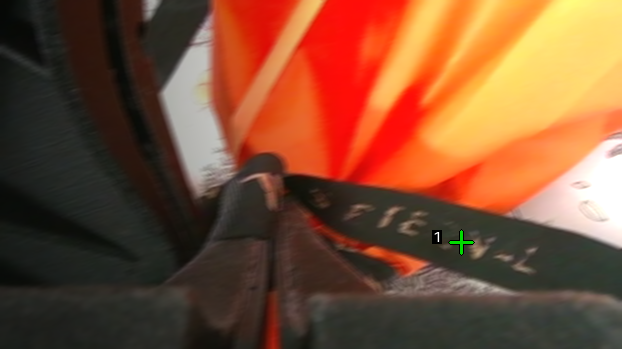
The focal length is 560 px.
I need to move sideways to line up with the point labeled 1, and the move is 2.1 inches to the right.
